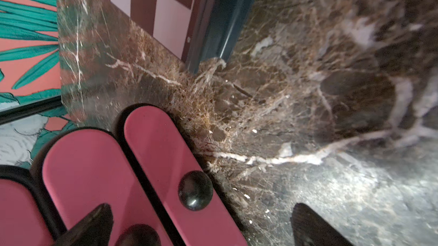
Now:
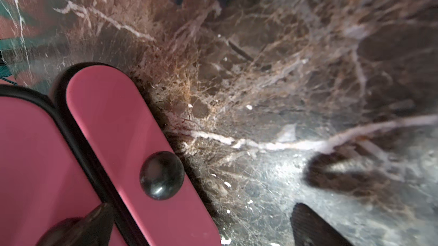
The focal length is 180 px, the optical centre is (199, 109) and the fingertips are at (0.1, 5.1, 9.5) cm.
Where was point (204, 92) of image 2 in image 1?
[220, 121]
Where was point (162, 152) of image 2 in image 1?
[194, 171]
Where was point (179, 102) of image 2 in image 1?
[202, 129]
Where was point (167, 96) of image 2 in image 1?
[193, 125]
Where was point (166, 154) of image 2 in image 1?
[197, 173]
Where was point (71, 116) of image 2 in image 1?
[127, 145]
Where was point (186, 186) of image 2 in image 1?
[216, 200]
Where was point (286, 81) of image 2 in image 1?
[278, 110]
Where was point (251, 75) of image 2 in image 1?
[252, 107]
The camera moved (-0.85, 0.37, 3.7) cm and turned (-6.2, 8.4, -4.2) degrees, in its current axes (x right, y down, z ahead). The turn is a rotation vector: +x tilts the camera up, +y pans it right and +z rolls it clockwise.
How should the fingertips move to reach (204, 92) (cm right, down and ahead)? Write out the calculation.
In image 1: (220, 121)
Lens distortion: small
With the camera's turn undone = (220, 121) rotated by (6.2, -8.4, 4.2) degrees = (193, 102)
Shift in x = 193 - 204 = -11 px
Pixels from centre = 193 - 199 = -6 px
Depth = (focal length * move right - pixels from centre * move ahead) / shift = (180 * (-0.85) - (-6) * 3.7) / (-11) = (-153 - (-22.2)) / (-11) = -130.8 / (-11) = 11.9 cm
Right of the camera = (x - centre x) * depth / focal length = (204 - 199) * 11.9 / 180 = 0.3 cm
Down from the camera = (y - centre y) * depth / focal length = (92 - 109) * 11.9 / 180 = -1.1 cm
Offset = (right, down, depth) - fingertips = (0.3, -1.1, 11.9) - (0.1, 5.1, 9.5) = (0.2, -6.2, 2.4) cm
Between the fingers? no
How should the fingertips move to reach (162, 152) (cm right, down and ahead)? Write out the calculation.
In image 1: (194, 171)
Lens distortion: small
With the camera's turn undone = (194, 171) rotated by (6.2, -8.4, 4.2) degrees = (164, 149)
Shift in y = 149 - 152 = -3 px, too small to triangulate
Depth by eye: about 12.7 cm
Right of the camera: about -2.6 cm
Down from the camera: about 2.8 cm
Offset = (right, down, depth) - fingertips = (-2.6, 2.8, 12.7) - (0.1, 5.1, 9.5) = (-2.7, -2.3, 3.2) cm
Between the fingers? no
